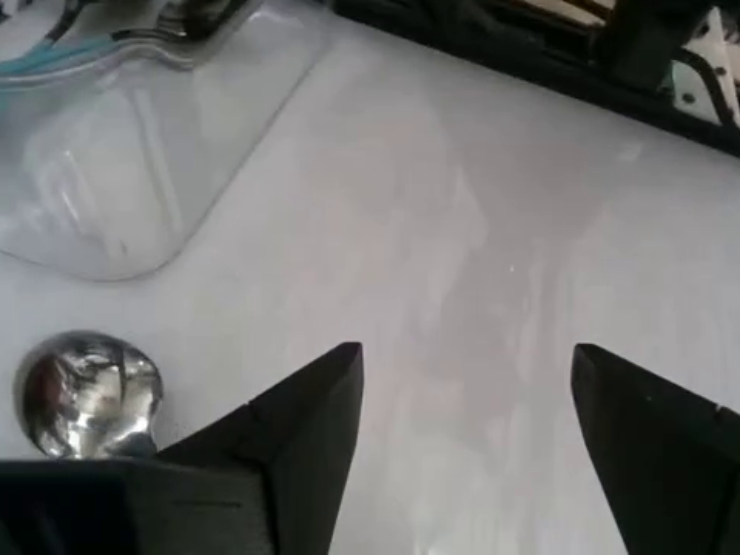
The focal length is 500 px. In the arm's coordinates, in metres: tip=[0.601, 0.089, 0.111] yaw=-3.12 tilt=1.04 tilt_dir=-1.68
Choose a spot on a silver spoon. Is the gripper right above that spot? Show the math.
Silver spoon: at (88, 383)
Where the gripper would land: (389, 493)
Error right in the image ≈ -0.111 m
Error up in the image ≈ 0.026 m
Image right, in the arm's axes = (cos(yaw), sin(yaw)) = (cos(-3.12), sin(-3.12)) = (-1.000, -0.022)
Image up, in the arm's axes = (-sin(yaw), cos(yaw)) = (0.022, -1.000)
Move = error right × image right + error up × image up = -0.111 × (-1.000, -0.022) + 0.026 × (0.022, -1.000) = (0.112, -0.024) m
Target = tip + move = (0.601, 0.089) + (0.112, -0.024) = (0.713, 0.065) m
Length of the move = √(0.112² + (-0.024)²) = 0.115 m
Lined up (within 0.02 m)? 0.115 ≥ 0.02, so no
